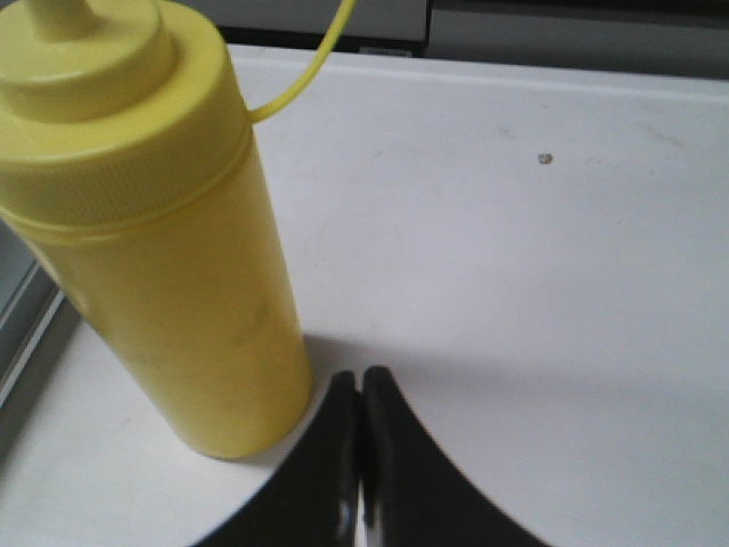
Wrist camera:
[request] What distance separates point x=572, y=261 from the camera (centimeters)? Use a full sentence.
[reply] The depth of point x=572, y=261 is 29.2 centimeters.
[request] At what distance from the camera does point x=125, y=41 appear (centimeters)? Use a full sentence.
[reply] Point x=125, y=41 has a depth from the camera of 11.5 centimeters.
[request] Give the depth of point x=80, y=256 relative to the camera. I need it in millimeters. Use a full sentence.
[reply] Seen from the camera, point x=80, y=256 lies at a depth of 127 millimeters.
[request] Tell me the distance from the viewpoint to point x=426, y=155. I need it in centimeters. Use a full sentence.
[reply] Relative to the camera, point x=426, y=155 sits at a depth of 34.4 centimeters.
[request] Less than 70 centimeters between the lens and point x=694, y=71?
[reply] Yes
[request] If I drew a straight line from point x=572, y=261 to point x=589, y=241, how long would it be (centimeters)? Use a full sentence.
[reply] The distance of point x=572, y=261 from point x=589, y=241 is about 1.8 centimeters.
